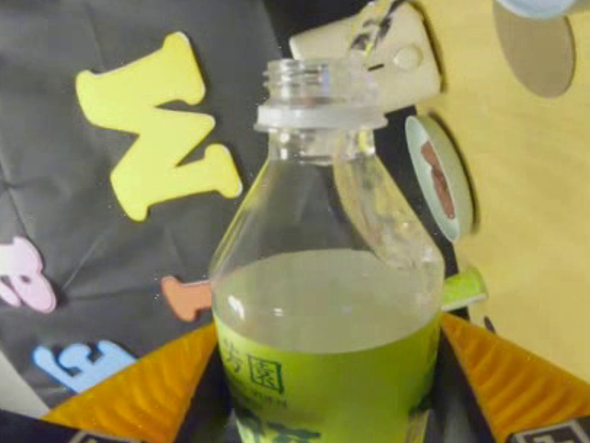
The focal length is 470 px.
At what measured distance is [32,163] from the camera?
95.7 cm

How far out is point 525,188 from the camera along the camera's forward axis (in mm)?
382

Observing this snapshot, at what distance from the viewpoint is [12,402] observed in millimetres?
1554

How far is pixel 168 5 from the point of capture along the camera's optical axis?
2.434 ft

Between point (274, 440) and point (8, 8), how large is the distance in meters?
1.08

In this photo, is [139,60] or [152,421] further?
[139,60]

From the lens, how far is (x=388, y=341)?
0.326 feet

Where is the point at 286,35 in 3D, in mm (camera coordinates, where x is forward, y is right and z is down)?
(742, -17, -360)

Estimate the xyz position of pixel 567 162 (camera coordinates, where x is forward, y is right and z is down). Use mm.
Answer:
(293, 194, -39)

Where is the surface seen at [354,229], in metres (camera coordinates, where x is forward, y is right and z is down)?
(0.102, 0.013, 0.002)

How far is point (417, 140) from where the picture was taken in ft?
1.86

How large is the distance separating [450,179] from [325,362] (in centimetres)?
44.7

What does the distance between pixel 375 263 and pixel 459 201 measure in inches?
17.40

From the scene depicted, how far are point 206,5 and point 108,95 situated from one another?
28.8cm

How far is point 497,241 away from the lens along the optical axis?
0.50m

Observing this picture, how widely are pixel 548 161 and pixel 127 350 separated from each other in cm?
116.2

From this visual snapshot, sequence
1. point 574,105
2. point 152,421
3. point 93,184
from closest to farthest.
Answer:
1. point 152,421
2. point 574,105
3. point 93,184

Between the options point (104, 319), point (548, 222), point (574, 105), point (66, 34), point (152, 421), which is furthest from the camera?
point (104, 319)

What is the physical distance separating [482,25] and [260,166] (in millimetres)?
585

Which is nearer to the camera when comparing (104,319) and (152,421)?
(152,421)

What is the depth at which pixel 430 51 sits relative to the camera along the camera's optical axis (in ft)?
1.50

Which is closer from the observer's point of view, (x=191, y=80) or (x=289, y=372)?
(x=289, y=372)

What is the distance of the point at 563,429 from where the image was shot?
71 mm
